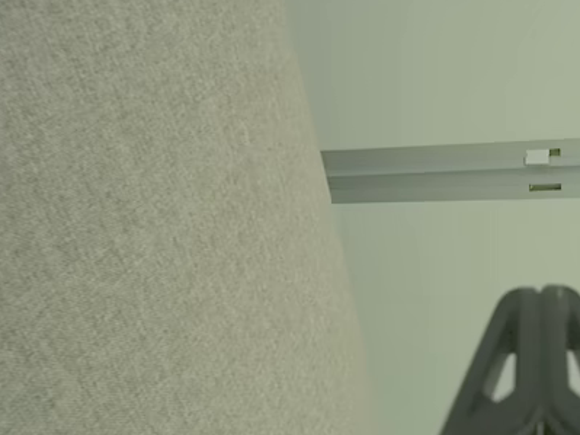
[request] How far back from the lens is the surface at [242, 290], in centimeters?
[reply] Roughly 32.6cm
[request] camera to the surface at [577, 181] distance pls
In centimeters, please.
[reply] Roughly 72.8cm
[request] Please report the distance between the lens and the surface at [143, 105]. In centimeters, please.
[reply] Roughly 26.9cm
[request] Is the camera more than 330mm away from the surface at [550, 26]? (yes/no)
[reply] Yes
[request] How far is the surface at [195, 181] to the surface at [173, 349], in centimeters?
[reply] Roughly 6.5cm
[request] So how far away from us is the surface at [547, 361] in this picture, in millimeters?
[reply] Roughly 80mm
